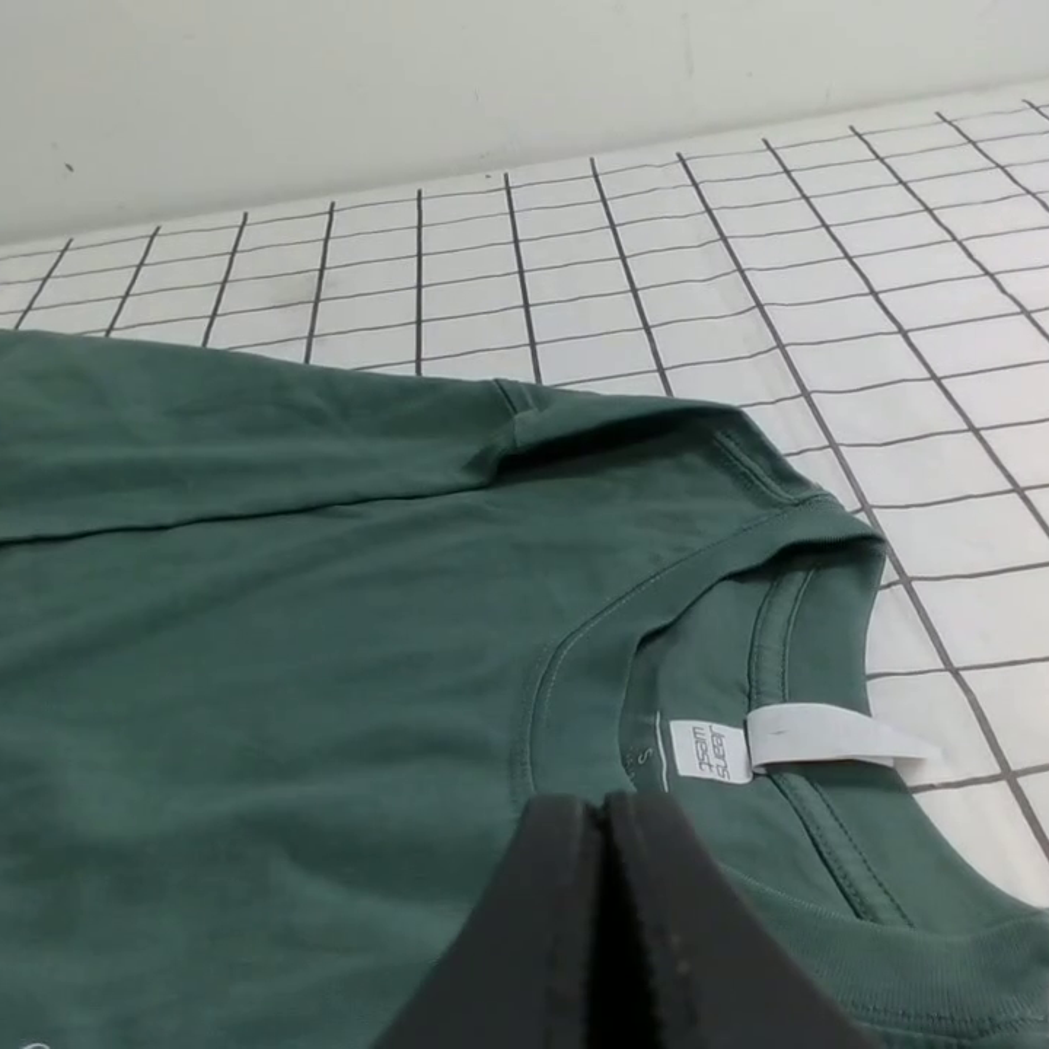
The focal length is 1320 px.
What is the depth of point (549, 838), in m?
0.104
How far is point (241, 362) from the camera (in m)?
0.496
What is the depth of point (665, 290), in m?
0.543
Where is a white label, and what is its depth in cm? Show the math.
Location: (710, 745)
Opposite edges: (674, 748), (750, 755)
Apparent size = √((750 - 674)² + (755 - 748)²) = 76 px
Actual size ≈ 1.8 cm
Depth = focal length · actual size / apparent size = 1320 · 1.8 / 76 = 31.3 cm
